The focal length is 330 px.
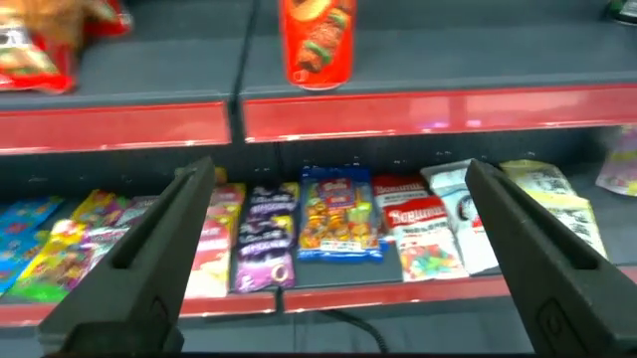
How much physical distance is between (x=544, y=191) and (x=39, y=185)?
46.63 inches

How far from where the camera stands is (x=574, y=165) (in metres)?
0.828

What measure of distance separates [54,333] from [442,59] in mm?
378

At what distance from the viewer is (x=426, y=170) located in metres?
0.775

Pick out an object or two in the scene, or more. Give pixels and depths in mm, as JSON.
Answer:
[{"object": "snack packets", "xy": [338, 215], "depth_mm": 687}]

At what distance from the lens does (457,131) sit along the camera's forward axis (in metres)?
0.325

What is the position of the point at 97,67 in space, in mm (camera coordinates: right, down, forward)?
(-244, -133, 363)

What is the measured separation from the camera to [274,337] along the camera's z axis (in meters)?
0.931

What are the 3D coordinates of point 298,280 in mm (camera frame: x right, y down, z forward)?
(-37, 178, 621)

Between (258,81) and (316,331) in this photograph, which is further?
(316,331)

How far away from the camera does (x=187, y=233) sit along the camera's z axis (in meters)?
0.101

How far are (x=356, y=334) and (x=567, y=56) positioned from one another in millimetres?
826

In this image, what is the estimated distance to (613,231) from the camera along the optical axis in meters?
0.706

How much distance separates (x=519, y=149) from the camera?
802 millimetres

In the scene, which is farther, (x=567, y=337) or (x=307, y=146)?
(x=307, y=146)

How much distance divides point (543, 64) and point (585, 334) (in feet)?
1.170

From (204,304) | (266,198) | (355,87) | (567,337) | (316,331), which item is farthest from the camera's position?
(316,331)

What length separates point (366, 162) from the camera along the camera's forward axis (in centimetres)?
78.8
